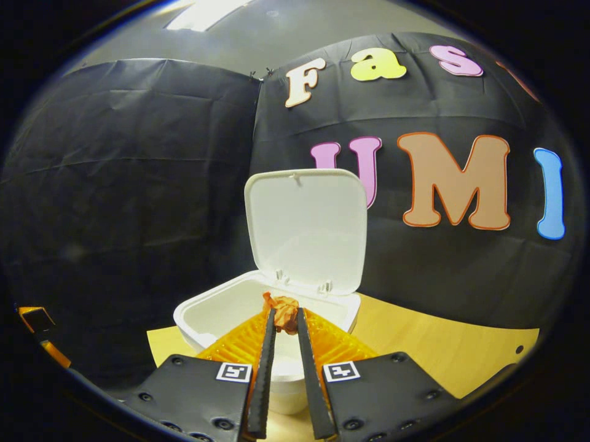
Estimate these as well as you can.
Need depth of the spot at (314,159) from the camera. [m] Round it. 0.86 meters.
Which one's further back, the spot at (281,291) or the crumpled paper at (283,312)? The spot at (281,291).
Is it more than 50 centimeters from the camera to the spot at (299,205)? Nope.
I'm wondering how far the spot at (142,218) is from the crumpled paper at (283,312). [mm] 1127 millimeters.
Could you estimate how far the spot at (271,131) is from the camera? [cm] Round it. 109 centimeters.
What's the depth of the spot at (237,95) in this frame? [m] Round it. 1.13 meters.
